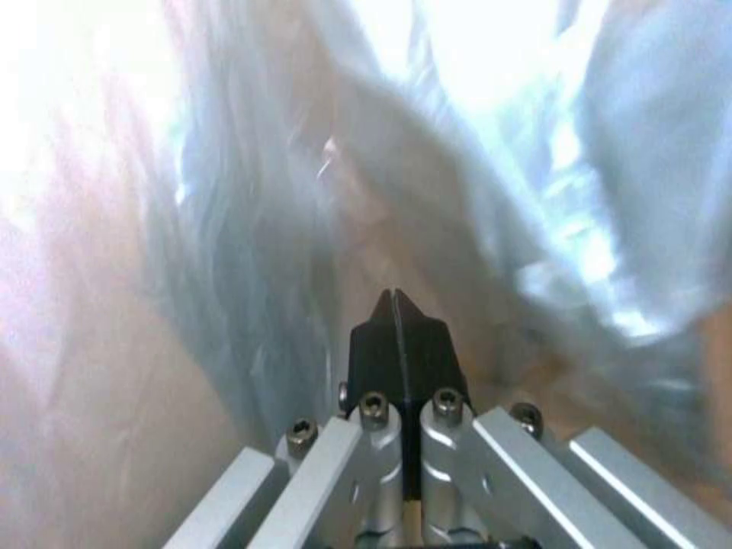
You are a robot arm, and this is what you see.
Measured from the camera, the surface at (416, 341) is 11.2 centimetres away.
